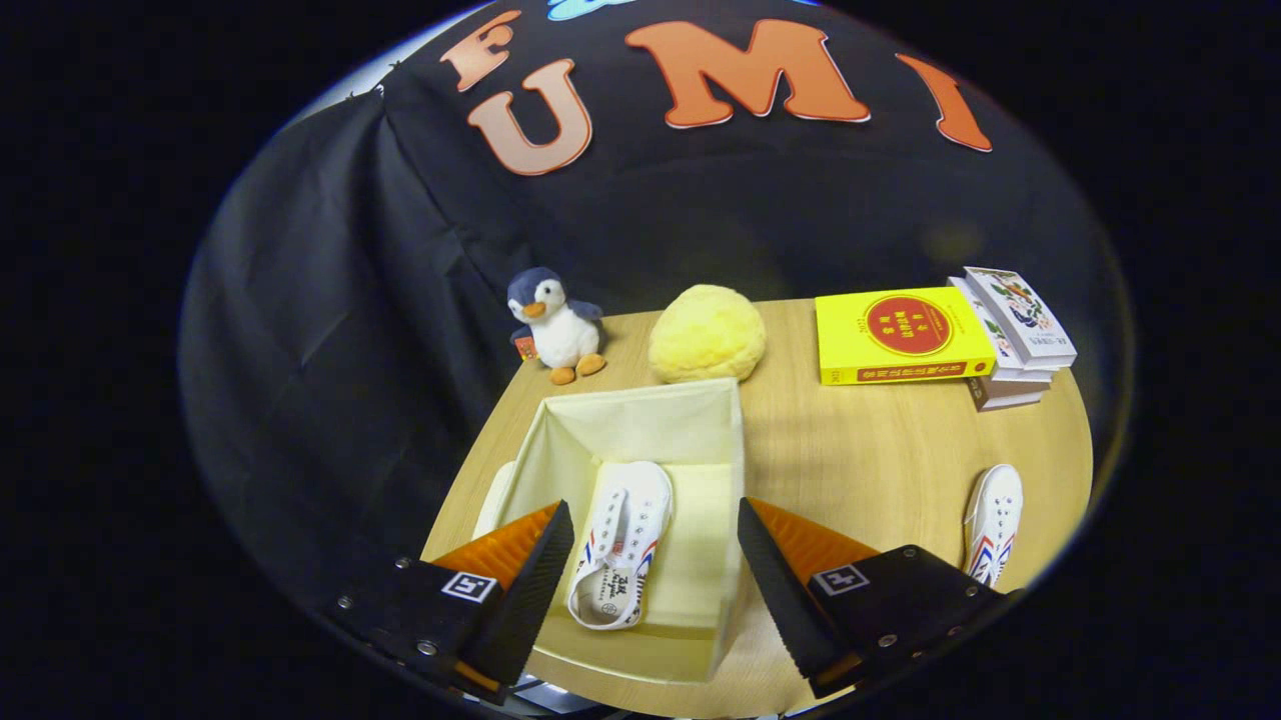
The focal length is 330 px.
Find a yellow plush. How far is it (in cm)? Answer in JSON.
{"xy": [709, 328], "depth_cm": 40.3}
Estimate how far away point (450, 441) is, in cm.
89.4
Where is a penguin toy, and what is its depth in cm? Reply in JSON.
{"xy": [557, 318], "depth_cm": 51.1}
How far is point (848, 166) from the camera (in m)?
0.38
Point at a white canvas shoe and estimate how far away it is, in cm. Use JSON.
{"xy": [633, 498], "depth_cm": 33.3}
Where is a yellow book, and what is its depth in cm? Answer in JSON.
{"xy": [901, 336], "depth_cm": 35.8}
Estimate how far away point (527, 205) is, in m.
0.65
